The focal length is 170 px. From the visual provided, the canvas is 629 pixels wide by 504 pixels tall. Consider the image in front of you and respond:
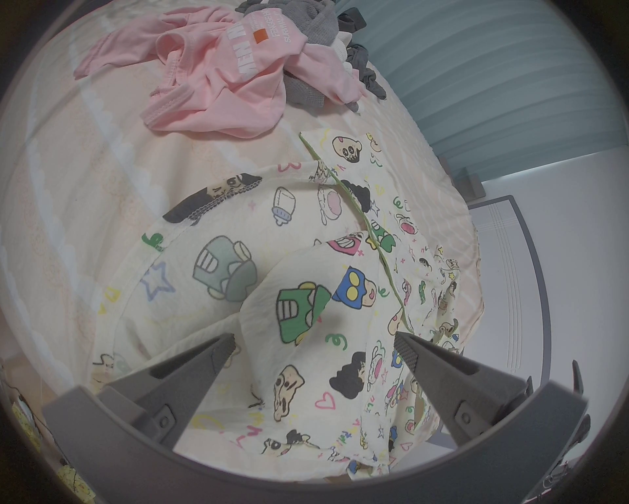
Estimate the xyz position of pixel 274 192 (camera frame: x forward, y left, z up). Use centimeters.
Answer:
(14.5, 3.5, 5.3)

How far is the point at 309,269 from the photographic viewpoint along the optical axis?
126mm

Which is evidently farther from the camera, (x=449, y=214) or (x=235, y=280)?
(x=449, y=214)

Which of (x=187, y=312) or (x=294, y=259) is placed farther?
(x=294, y=259)

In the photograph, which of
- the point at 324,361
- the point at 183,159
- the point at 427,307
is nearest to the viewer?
the point at 183,159

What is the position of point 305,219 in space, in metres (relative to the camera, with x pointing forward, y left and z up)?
(0.159, 0.007, 0.031)

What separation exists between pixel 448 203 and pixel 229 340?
77.8 centimetres

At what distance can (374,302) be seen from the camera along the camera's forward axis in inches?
6.82

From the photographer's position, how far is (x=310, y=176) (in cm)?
14.3

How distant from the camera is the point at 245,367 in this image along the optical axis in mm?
101

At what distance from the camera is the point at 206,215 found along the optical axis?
4.26 inches

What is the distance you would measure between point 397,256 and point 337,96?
24.1 centimetres

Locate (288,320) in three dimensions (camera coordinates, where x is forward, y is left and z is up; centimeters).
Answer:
(10.5, 1.6, -4.5)

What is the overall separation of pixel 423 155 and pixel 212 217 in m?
0.804

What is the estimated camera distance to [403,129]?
486 millimetres

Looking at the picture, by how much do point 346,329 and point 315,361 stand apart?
42 mm

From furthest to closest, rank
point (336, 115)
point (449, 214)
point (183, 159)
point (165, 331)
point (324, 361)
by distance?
point (449, 214) > point (336, 115) > point (324, 361) > point (183, 159) > point (165, 331)

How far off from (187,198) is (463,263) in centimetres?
67.0

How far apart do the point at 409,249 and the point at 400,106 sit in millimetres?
810

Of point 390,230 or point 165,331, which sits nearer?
point 165,331

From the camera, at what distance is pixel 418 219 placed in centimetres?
35.4

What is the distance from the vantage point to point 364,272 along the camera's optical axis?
17.5cm

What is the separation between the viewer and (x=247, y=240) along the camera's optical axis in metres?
0.124
